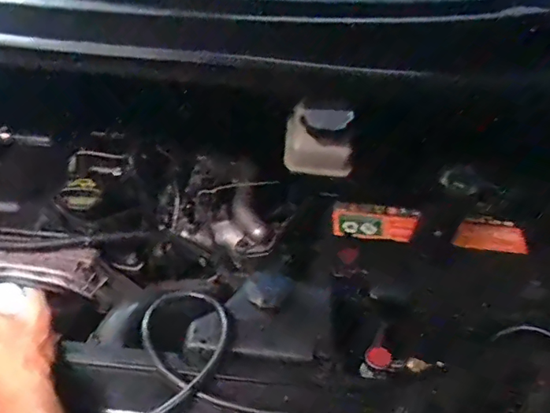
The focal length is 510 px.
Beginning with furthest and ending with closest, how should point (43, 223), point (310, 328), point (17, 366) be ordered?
point (43, 223) > point (310, 328) > point (17, 366)

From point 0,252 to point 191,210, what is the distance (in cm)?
26.6

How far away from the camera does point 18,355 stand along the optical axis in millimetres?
476

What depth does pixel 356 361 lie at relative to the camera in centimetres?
59.9

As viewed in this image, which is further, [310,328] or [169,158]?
[169,158]

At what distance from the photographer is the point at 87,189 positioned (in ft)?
2.29

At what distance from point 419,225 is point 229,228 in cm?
29.1

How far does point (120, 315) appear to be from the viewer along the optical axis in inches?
23.80

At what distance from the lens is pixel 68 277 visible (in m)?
0.66

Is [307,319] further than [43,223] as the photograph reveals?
No

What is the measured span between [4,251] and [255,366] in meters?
0.36

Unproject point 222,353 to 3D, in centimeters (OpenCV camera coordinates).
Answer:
(-5.6, 15.7, 54.4)

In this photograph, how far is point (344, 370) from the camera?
0.58 meters

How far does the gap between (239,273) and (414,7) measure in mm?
478

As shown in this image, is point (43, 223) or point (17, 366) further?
point (43, 223)

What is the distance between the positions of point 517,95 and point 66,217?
1.900 feet

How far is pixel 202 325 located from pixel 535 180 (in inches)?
18.52

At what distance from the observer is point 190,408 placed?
504mm

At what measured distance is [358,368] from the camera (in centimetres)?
59.3

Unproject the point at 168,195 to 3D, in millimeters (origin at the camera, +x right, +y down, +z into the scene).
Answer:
(-164, -18, 779)

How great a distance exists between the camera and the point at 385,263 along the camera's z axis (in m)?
0.72

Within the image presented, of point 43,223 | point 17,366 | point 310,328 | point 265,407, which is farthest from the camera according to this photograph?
point 43,223

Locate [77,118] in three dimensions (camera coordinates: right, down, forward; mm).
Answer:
(-300, -134, 772)
